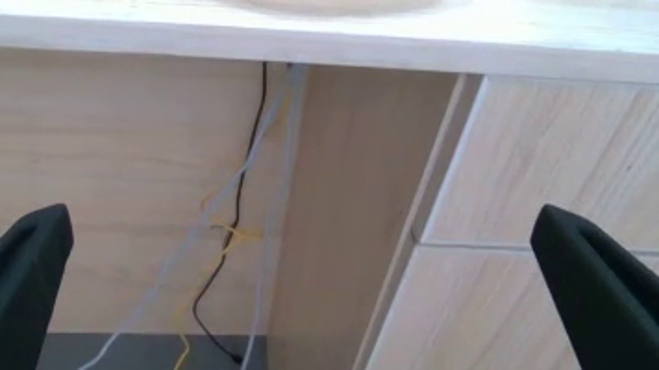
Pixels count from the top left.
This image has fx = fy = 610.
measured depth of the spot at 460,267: 0.458 metres.
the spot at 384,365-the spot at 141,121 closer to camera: The spot at 384,365.
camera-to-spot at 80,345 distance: 1.131 metres.
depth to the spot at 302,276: 0.809 metres.
